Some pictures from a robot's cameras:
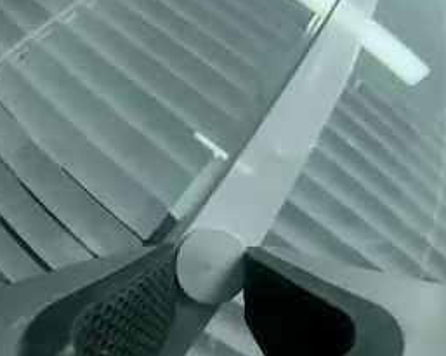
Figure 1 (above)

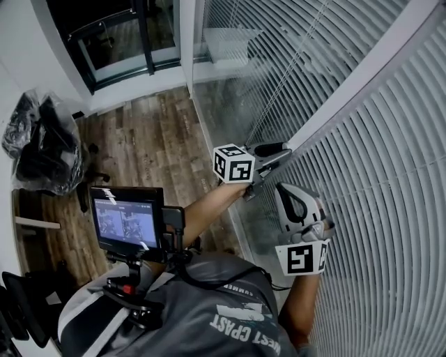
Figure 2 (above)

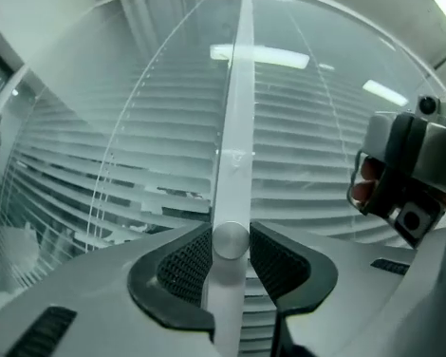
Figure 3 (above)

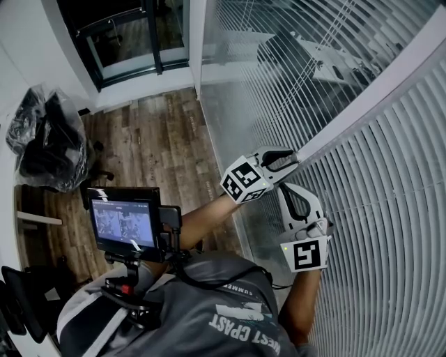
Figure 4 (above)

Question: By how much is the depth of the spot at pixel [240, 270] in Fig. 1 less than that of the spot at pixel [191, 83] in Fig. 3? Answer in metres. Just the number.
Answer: 0.094

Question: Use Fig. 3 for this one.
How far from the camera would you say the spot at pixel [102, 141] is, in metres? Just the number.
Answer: 0.180

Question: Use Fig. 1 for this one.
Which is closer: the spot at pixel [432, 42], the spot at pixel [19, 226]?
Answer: spot at pixel [19, 226]

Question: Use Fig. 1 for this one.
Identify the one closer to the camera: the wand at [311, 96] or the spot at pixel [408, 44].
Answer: wand at [311, 96]

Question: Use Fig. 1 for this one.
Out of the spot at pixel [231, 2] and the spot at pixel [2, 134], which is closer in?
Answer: spot at pixel [2, 134]

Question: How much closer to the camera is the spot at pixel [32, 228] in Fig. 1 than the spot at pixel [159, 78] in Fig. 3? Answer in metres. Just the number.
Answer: 0.070

